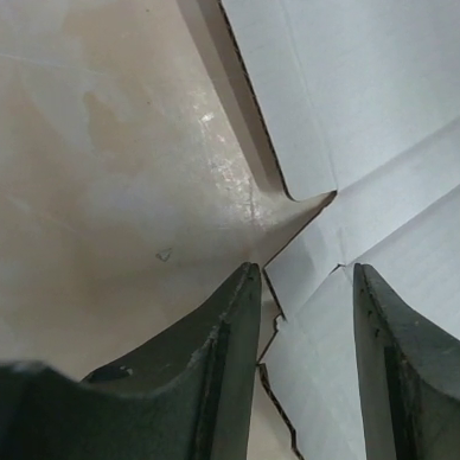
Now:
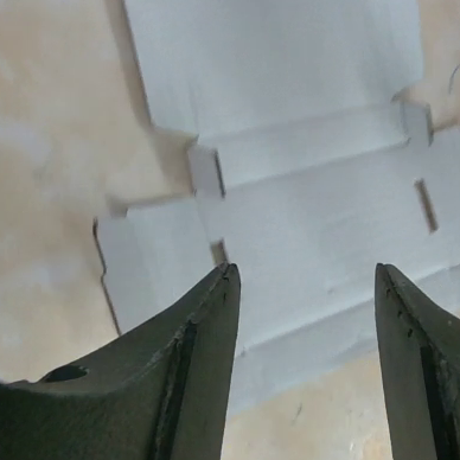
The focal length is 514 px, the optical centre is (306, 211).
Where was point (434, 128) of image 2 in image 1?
out of view
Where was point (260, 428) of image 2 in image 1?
out of view
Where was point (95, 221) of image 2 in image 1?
hidden
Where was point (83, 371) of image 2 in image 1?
on the gripper
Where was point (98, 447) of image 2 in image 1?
on the gripper
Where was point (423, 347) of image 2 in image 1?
on the gripper
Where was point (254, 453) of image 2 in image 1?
out of view
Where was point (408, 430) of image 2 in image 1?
on the gripper
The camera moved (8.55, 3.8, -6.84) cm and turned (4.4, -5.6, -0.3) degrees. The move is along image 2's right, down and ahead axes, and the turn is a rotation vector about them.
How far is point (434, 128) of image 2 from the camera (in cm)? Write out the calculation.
In image 1: out of view, so can't triangulate
Depth ≈ 30.4 cm
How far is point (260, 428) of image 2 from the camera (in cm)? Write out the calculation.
In image 1: out of view, so can't triangulate
Depth ≈ 27.0 cm
